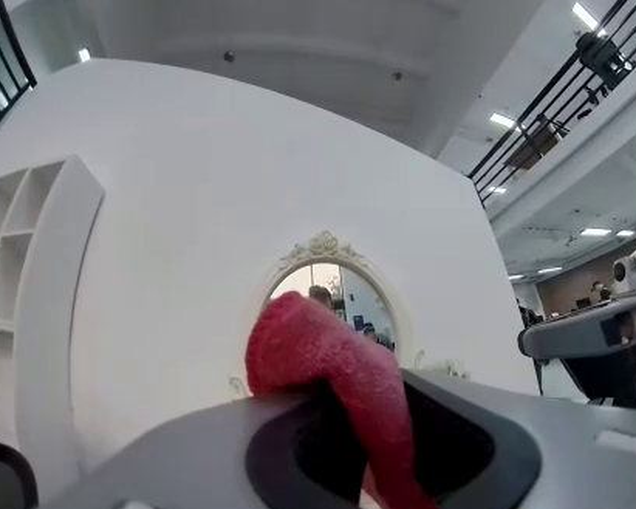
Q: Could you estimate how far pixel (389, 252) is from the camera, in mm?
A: ~937 mm
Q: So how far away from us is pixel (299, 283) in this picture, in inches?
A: ~34.4 in
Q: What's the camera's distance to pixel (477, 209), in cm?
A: ~115.0 cm
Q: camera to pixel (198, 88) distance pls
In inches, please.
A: ~52.5 in
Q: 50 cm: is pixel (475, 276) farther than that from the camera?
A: yes
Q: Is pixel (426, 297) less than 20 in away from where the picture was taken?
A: no
